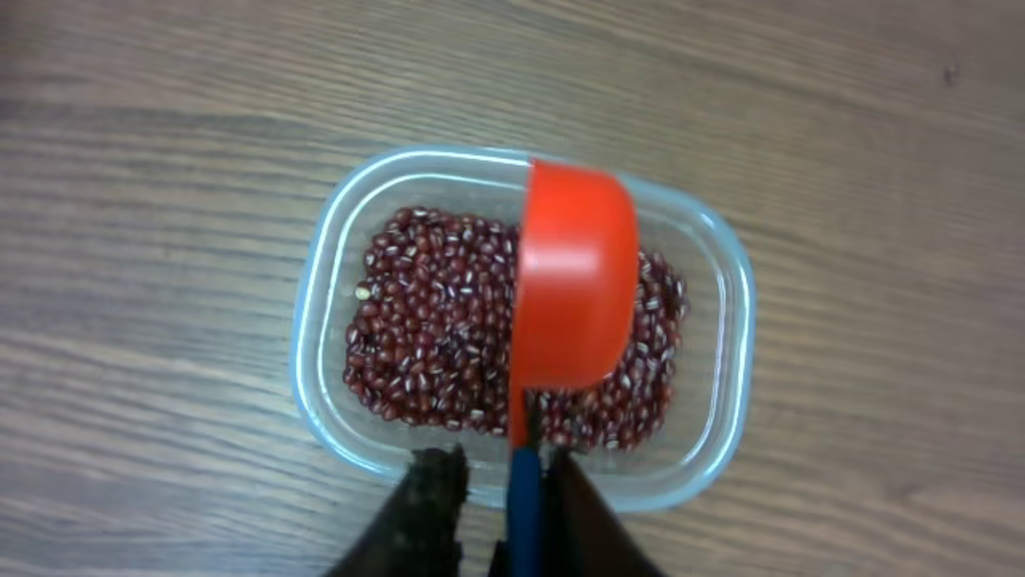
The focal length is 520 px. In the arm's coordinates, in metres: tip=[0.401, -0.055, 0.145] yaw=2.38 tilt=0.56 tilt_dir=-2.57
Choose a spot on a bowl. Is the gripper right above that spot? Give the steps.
Bowl: pixel (457, 178)
Going straight down, the gripper lands at: (466, 405)
Gap right in the picture ≈ -0.007 m
Gap up in the picture ≈ 0.083 m
Picture right, in the arm's axes = (cos(yaw), sin(yaw)) = (cos(2.38), sin(2.38)) = (-0.724, 0.690)
Picture up, in the arm's axes = (-sin(yaw), cos(yaw)) = (-0.690, -0.724)
Move = gap right × picture right + gap up × picture up = -0.007 × (-0.724, 0.690) + 0.083 × (-0.690, -0.724) = (-0.052, -0.065) m
New position = tip + move = (0.401, -0.055) + (-0.052, -0.065) = (0.349, -0.120) m
Distance to move = √((-0.052)² + (-0.065)²) = 0.083 m
Lined up (within 0.02 m)? 0.083 ≥ 0.02, so no
